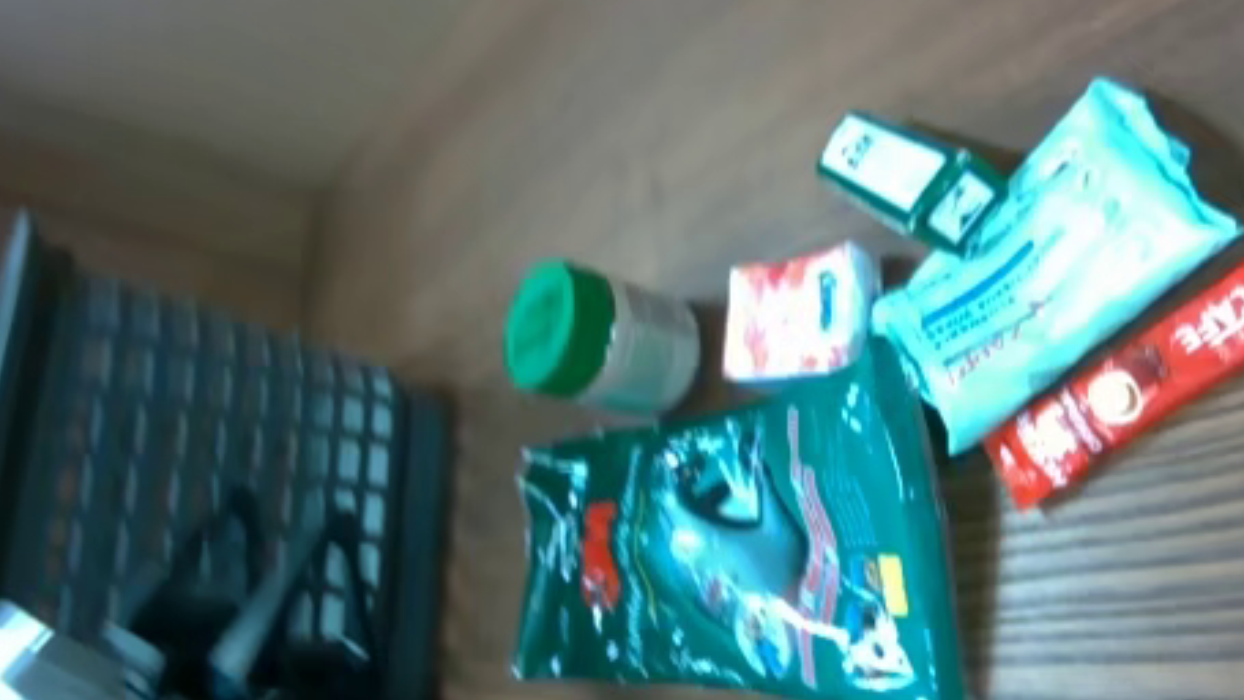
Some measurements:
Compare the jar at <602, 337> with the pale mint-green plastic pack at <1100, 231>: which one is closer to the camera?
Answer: the pale mint-green plastic pack
